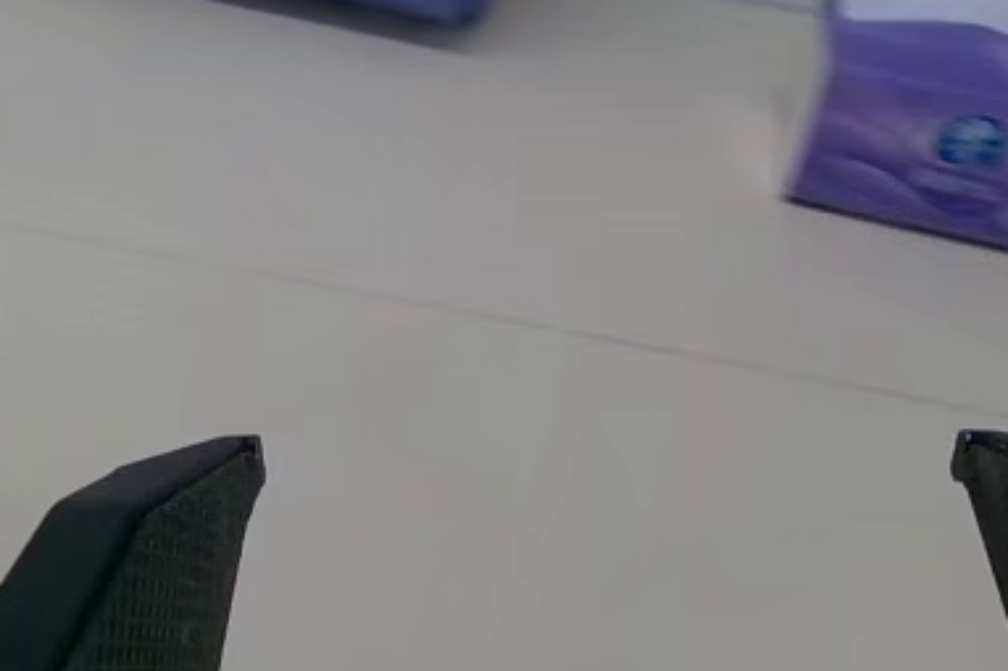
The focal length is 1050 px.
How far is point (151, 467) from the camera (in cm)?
8.9
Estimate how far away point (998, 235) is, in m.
0.419
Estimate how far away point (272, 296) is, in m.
0.297
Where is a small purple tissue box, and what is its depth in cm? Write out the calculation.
Location: (969, 132)
Endpoints: (951, 236), (997, 33)
Size in pixels = sqrt((997 - 951)**2 + (236 - 33)**2) = 208 px
Physical size ~ 8.0 cm
Distance = focal length * physical size / size in pixels = 1050 * 8.0 / 208 = 40.4 cm
